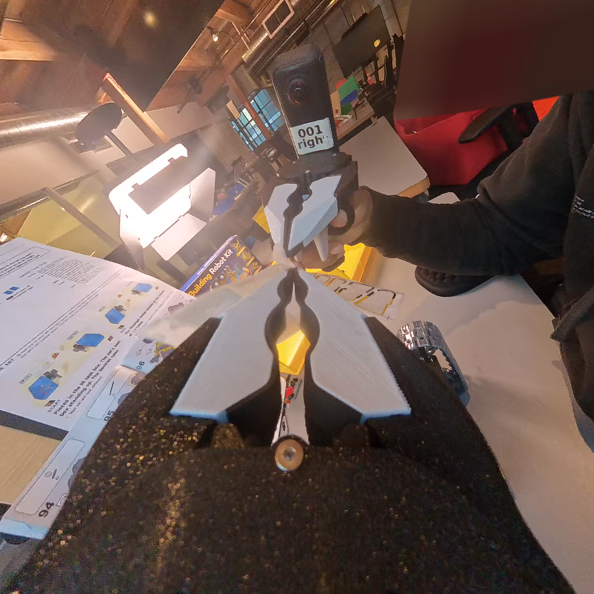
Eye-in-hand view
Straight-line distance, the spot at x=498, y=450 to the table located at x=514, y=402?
61 mm

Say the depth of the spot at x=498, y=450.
276 mm

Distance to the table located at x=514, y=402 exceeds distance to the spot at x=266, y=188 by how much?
53 mm

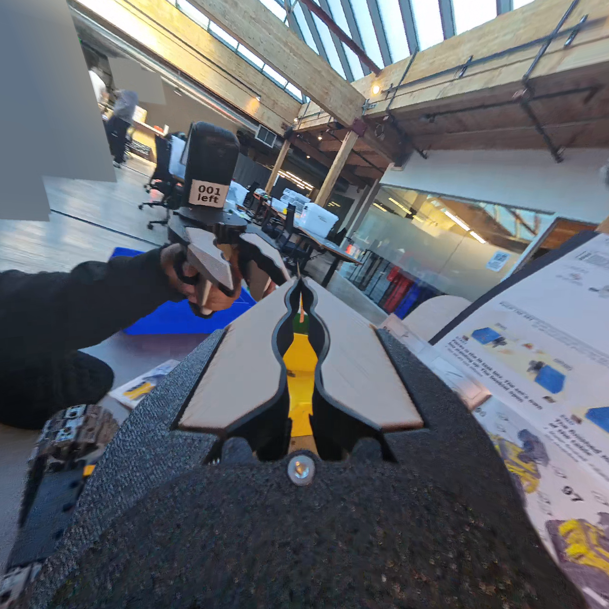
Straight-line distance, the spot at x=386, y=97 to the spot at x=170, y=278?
5985 mm

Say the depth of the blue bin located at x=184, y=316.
553 mm

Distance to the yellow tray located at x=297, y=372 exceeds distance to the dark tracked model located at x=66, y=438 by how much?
459 mm

